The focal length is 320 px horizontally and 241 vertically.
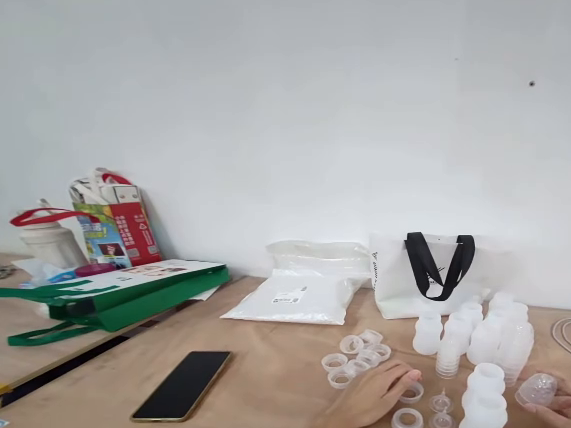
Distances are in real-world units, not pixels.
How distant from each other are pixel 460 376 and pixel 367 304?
32.9 centimetres

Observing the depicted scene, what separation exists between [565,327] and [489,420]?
422 millimetres

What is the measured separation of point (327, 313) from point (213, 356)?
229mm

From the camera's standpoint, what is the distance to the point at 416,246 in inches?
21.10

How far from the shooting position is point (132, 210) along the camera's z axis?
1.041 metres

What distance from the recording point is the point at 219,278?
38.18 inches

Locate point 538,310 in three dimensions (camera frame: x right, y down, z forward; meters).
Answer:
(0.563, 0.274, 0.565)

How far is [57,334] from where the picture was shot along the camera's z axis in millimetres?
769

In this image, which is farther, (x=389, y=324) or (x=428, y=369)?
(x=389, y=324)

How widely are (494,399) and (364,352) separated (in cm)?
25.1

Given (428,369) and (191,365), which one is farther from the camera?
(191,365)

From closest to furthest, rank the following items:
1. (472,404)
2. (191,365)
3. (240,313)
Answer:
1. (472,404)
2. (191,365)
3. (240,313)

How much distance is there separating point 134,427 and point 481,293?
681 millimetres

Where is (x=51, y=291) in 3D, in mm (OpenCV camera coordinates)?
(-448, 217, 773)

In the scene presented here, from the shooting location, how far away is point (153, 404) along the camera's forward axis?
48.5 centimetres

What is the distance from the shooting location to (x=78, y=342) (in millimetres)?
731

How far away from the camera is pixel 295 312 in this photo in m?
0.663

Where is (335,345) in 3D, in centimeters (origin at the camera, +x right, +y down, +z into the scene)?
(8.5, 33.2, 56.9)

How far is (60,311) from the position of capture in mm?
856

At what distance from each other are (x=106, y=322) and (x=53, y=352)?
102 millimetres

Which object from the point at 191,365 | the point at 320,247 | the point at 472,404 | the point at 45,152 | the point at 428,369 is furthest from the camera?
the point at 45,152

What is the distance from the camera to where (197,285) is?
90.4 cm

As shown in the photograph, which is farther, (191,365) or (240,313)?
(240,313)
